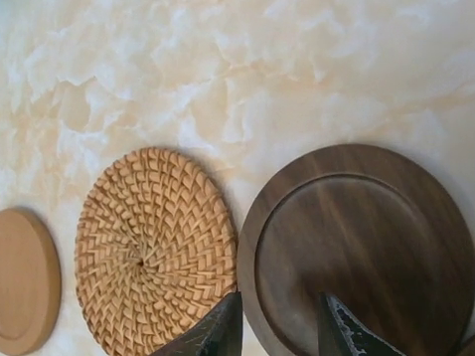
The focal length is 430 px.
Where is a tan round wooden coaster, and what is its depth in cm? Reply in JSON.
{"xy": [14, 267], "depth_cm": 25.8}
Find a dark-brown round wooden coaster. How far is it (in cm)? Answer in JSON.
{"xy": [357, 233], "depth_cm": 15.0}
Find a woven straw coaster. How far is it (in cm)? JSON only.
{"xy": [155, 241], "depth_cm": 19.8}
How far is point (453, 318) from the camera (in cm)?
13.5
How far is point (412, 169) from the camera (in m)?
0.142
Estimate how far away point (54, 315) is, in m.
0.245
